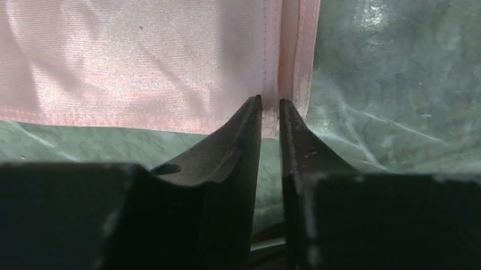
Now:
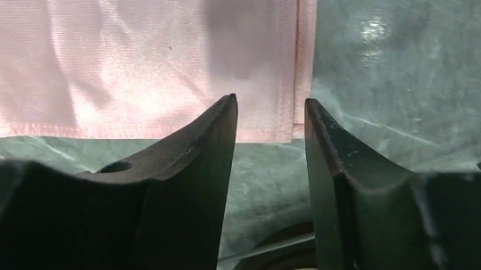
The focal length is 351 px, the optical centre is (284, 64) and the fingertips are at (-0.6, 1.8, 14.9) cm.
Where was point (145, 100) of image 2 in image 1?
[115, 84]
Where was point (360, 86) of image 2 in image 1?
[367, 78]
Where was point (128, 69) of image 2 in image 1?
[95, 50]
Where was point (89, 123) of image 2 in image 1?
[53, 107]
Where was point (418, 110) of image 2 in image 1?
[429, 105]
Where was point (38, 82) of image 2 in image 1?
out of view
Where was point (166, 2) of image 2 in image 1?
out of view
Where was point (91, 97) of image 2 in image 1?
[55, 79]
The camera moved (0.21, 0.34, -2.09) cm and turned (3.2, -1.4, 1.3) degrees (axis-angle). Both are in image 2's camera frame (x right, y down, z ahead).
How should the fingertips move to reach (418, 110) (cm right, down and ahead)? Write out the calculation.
Same point in image 1: (429, 105)
Lens distortion: small
With the camera's turn undone = (429, 105) rotated by (-3.2, 1.4, -1.3) degrees = (441, 122)
Shift in x = 441 - 418 = 23 px
Pixels from centre = 441 - 284 = 157 px
Depth = (focal length * move right - pixels from centre * move ahead) / shift = (351 * 0.21 - 157 * (-2.09)) / 23 = (73.71 - (-328.13)) / 23 = 401.84 / 23 = 17.5 cm
Right of the camera = (x - centre x) * depth / focal length = (418 - 284) * 17.5 / 351 = 6.7 cm
Down from the camera = (y - centre y) * depth / focal length = (110 - 64) * 17.5 / 351 = 2.3 cm
From the fingertips = (right, down, depth) - fingertips = (6.7, 2.3, 17.5) - (-0.6, 1.8, 14.9) = (7.3, 0.5, 2.6) cm
Would the fingertips close on that exact spot? no
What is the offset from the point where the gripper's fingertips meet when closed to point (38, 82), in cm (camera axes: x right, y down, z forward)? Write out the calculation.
Same point in image 1: out of view, so can't triangulate
Depth by eye: about 16.9 cm
Right of the camera: about -12.0 cm
Down from the camera: about 0.9 cm
From the fingertips = (right, down, depth) - fingertips = (-12.0, 0.9, 16.9) - (-0.6, 1.8, 14.9) = (-11.4, -0.9, 2.0) cm
Would the fingertips close on that exact spot? no
